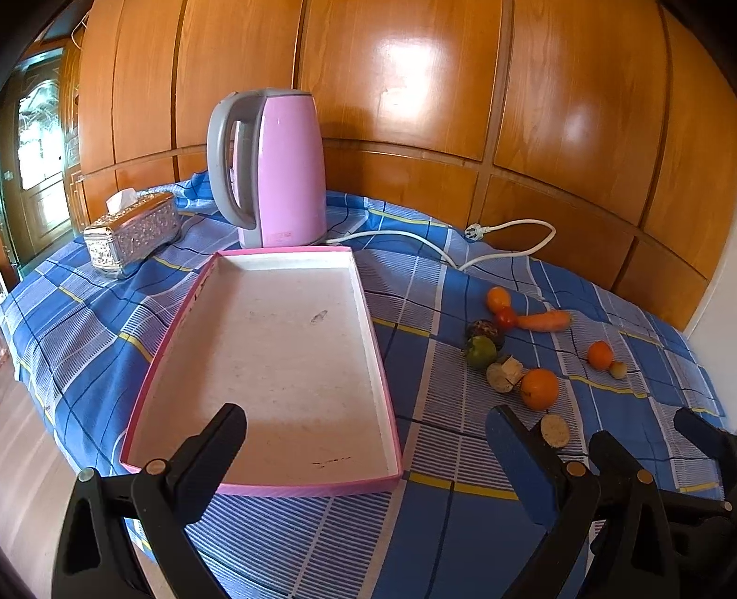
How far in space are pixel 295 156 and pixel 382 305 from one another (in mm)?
224

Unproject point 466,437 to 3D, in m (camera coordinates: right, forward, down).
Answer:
(0.078, 0.198, 0.107)

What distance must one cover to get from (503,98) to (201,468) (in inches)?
23.43

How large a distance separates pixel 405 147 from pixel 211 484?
21.73 inches

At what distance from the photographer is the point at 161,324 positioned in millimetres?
258

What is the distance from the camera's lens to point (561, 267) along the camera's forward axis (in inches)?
19.90

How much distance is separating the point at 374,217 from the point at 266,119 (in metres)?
0.289

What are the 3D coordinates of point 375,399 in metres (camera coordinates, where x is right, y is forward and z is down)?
(0.006, 0.213, 0.077)

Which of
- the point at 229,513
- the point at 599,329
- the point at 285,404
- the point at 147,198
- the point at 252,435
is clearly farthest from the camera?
the point at 147,198

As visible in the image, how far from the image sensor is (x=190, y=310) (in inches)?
10.32

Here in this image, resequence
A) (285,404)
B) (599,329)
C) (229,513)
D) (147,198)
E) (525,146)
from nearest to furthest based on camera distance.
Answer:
(229,513) → (285,404) → (599,329) → (147,198) → (525,146)

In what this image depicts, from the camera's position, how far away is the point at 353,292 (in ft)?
1.099

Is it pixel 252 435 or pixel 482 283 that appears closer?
pixel 252 435

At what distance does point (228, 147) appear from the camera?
0.265 m

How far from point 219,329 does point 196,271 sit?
16.0cm

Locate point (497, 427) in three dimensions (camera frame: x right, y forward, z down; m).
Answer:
(0.049, 0.094, 0.048)

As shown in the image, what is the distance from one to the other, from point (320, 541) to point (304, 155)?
0.404m

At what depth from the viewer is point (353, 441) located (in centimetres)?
18.5

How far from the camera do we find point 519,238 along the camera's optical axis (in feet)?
1.661

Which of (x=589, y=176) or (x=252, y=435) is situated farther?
(x=589, y=176)

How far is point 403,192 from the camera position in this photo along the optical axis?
20.75 inches

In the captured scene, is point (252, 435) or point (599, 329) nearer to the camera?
point (252, 435)

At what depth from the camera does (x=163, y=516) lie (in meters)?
0.040
